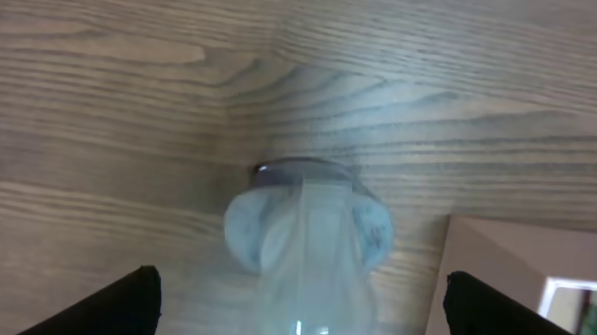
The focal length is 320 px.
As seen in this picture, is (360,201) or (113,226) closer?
(360,201)

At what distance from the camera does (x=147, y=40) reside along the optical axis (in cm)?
23.3

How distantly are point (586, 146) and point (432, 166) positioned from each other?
0.120 m

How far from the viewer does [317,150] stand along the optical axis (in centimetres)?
24.4

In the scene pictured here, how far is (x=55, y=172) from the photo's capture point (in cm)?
24.9

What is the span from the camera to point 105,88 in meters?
0.238

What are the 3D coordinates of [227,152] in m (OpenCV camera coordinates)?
(-0.053, -0.011, 0.245)

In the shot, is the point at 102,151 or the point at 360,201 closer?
the point at 360,201

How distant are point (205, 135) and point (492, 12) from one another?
226 millimetres

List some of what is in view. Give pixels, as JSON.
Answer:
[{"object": "bottle", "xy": [306, 227]}]

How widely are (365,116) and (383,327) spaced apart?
17.5 centimetres

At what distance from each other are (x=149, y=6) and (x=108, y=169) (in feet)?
0.405

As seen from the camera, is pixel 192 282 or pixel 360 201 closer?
pixel 360 201

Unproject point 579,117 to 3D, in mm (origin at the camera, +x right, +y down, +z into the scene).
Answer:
(212, -38, 237)

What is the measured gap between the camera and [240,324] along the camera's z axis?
0.268 metres

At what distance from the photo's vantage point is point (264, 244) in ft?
0.465

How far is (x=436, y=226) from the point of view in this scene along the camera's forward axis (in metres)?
0.252

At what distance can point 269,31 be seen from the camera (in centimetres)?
23.0
